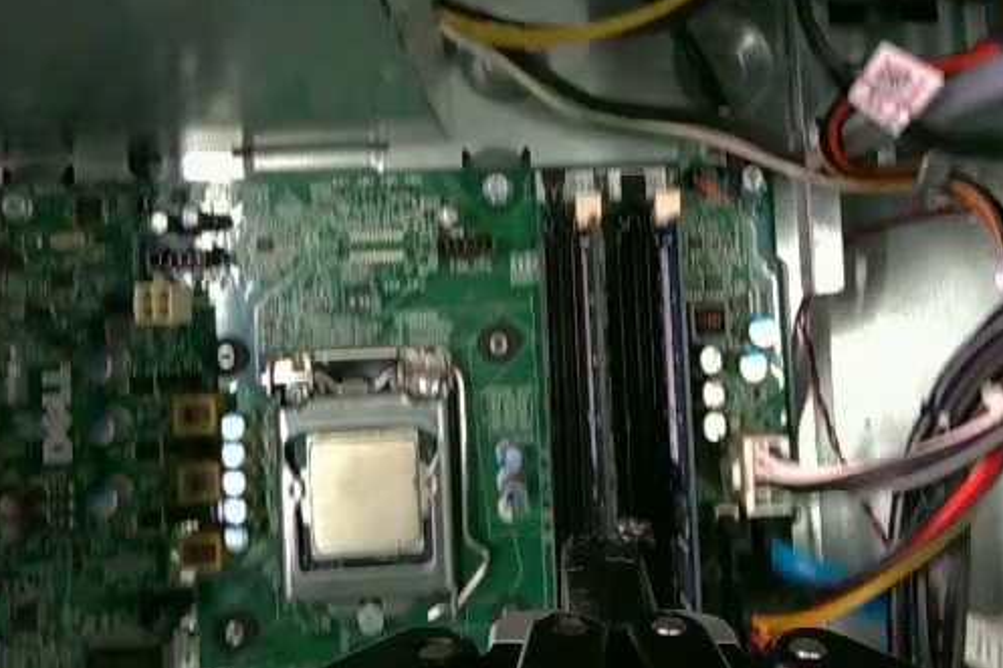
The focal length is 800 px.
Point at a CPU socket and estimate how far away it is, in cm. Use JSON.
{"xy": [366, 461], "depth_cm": 21.5}
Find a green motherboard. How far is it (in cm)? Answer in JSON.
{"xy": [245, 424], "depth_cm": 21.4}
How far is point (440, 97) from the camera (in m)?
0.206
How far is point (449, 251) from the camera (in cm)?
22.3
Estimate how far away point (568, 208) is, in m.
0.222
